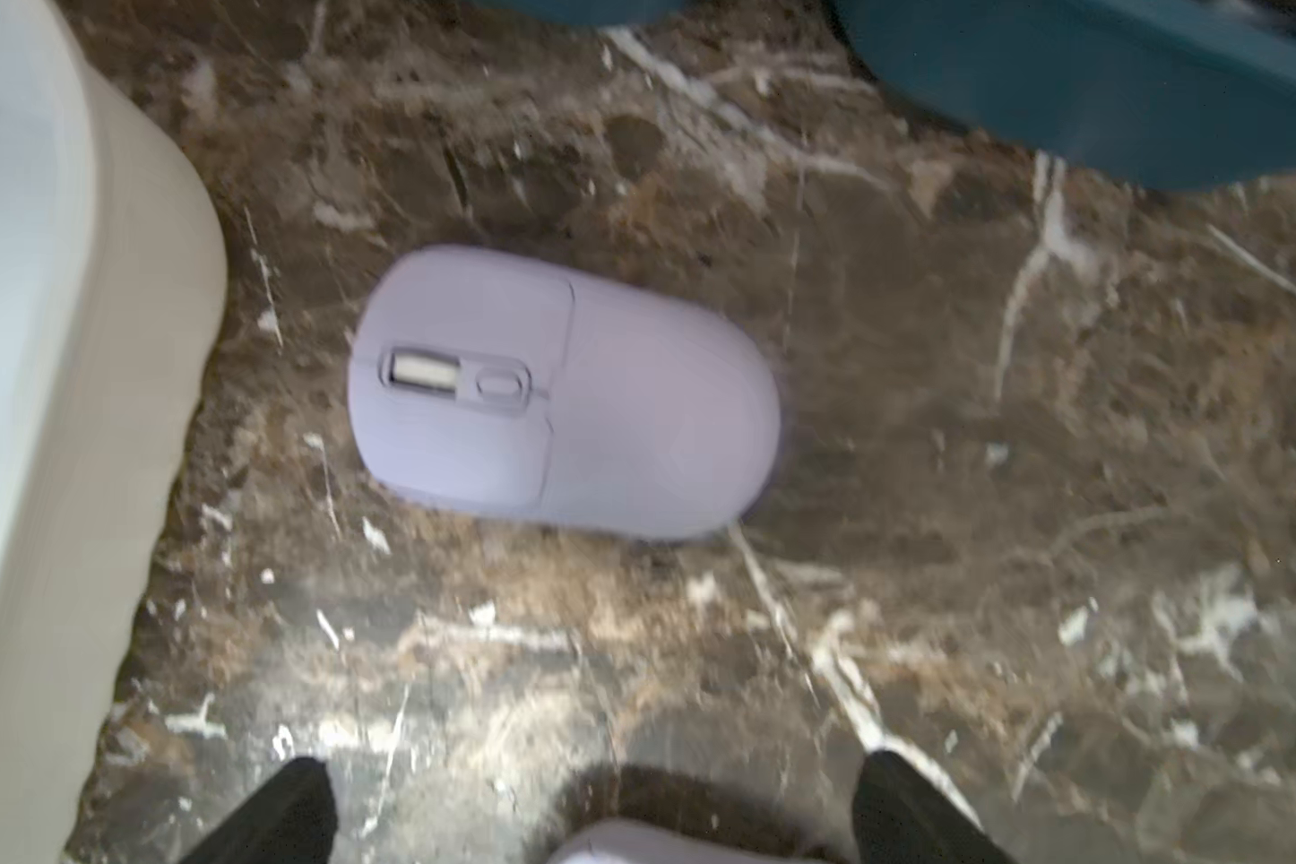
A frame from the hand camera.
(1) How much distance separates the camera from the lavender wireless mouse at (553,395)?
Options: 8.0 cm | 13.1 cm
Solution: 13.1 cm
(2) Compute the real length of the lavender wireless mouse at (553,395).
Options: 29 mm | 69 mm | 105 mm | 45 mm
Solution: 105 mm
